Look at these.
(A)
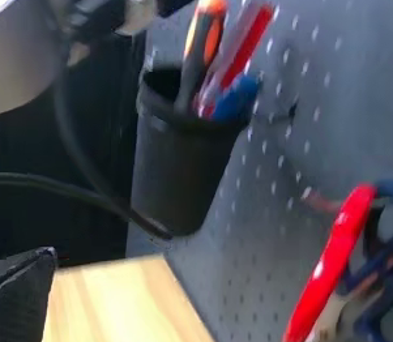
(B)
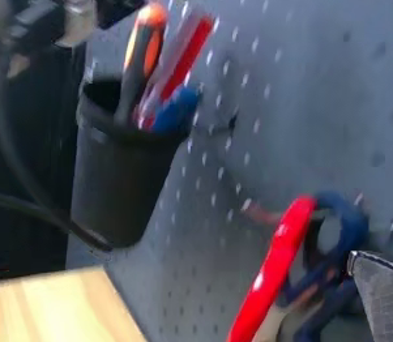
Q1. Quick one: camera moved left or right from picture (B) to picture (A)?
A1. left

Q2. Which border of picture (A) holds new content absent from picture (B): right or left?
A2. left

